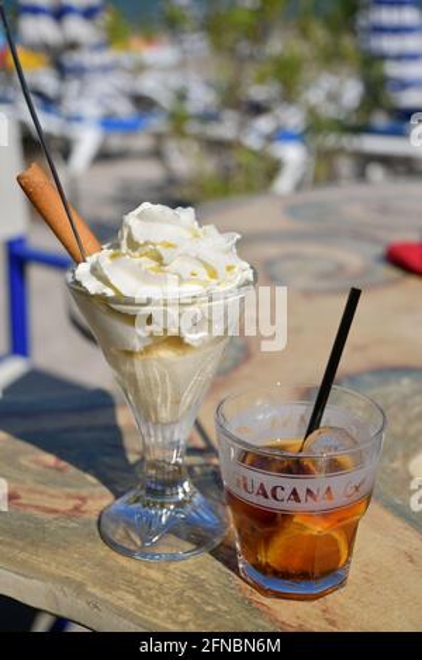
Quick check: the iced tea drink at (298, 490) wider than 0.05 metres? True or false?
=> true
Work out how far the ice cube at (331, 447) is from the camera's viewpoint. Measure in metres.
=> The camera is 0.712 metres from the ice cube at (331, 447).
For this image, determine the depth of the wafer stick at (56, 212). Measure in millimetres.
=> 726 millimetres, roughly.
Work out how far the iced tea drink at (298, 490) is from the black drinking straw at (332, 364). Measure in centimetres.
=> They're about 6.9 centimetres apart.
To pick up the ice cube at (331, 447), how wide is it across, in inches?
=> Somewhere near 1.2 inches.
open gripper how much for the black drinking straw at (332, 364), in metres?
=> Around 0.005 metres across.
